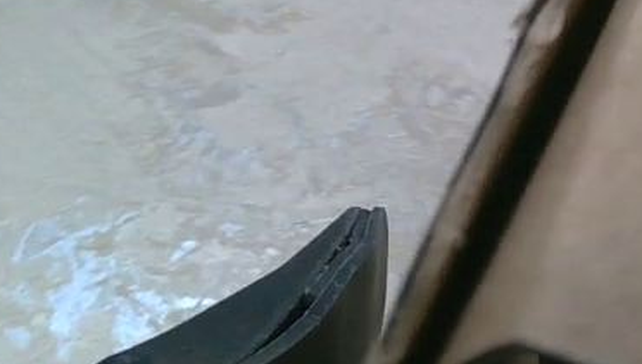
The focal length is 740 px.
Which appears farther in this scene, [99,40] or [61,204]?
[99,40]

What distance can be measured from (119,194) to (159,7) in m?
0.08

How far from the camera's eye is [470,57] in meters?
0.28

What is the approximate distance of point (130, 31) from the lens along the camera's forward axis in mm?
289

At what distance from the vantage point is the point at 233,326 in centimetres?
9.2

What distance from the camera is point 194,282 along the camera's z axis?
0.23 meters

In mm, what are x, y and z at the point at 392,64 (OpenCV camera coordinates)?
(27, -44, 276)

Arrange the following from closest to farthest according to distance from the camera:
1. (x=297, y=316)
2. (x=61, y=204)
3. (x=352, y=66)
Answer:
1. (x=297, y=316)
2. (x=61, y=204)
3. (x=352, y=66)

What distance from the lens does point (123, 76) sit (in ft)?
0.91

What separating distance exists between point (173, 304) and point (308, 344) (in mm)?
150

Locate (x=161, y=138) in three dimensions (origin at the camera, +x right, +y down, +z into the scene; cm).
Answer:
(-5.0, -1.5, 26.2)

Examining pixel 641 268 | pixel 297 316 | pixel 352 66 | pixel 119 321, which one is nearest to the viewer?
pixel 641 268

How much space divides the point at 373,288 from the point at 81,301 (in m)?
0.13

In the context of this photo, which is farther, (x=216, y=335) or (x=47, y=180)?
(x=47, y=180)

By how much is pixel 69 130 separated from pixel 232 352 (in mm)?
199

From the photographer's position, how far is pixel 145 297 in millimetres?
233

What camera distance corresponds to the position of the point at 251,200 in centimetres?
24.8

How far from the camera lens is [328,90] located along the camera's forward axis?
0.27 m

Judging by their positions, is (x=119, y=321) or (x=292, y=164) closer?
(x=119, y=321)

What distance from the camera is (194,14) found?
293 mm

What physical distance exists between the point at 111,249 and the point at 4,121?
63mm

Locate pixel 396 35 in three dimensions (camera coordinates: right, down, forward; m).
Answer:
(0.029, -0.056, 0.284)

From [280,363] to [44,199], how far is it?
0.625 feet
